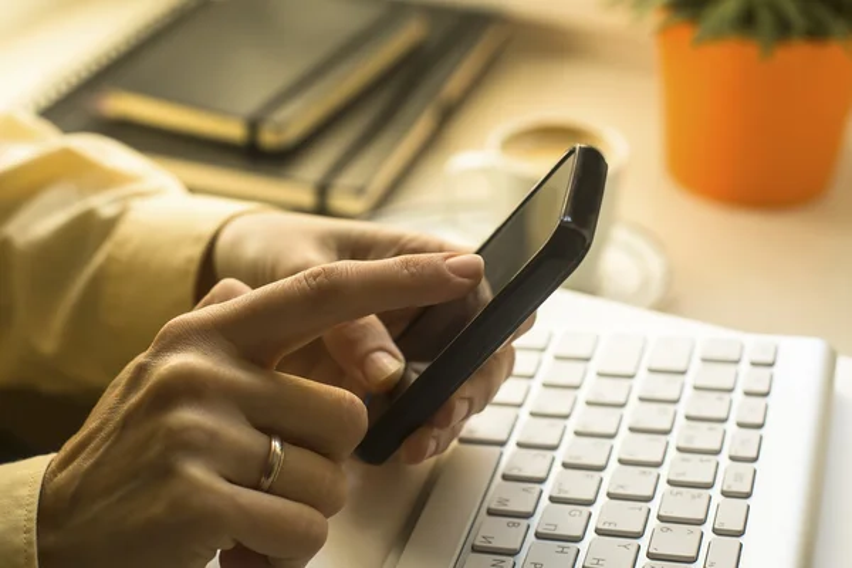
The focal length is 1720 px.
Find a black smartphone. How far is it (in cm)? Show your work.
Position in the image: (494, 300)
Endpoints: (361, 459), (602, 158)
Span in the image = sqrt((602 - 361)^2 + (459 - 158)^2) = 386 px
Physical span: about 12.3 cm
Depth = focal length * physical span / span in the image = 1720 * 12.3 / 386 = 54.8 cm
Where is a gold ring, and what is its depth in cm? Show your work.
Position in the image: (273, 463)
Endpoints: (264, 492), (279, 436)
Span in the image = sqrt((279 - 264)^2 + (492 - 436)^2) = 58 px
Physical span: about 1.7 cm
Depth = focal length * physical span / span in the image = 1720 * 1.7 / 58 = 50.4 cm
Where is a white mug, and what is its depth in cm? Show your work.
Position in the image: (523, 173)
Endpoints: (448, 181), (621, 176)
Span in the image = sqrt((621 - 448)^2 + (181 - 176)^2) = 173 px
Physical span: about 7.9 cm
Depth = focal length * physical span / span in the image = 1720 * 7.9 / 173 = 78.5 cm
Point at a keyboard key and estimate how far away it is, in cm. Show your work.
Position in the image: (500, 536)
Endpoints: (473, 540), (528, 528)
Span in the image = sqrt((528 - 473)^2 + (540 - 528)^2) = 56 px
Physical span: about 1.8 cm
Depth = focal length * physical span / span in the image = 1720 * 1.8 / 56 = 55.3 cm
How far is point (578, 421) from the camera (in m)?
0.584
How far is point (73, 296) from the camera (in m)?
0.657
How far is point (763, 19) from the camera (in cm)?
74.9
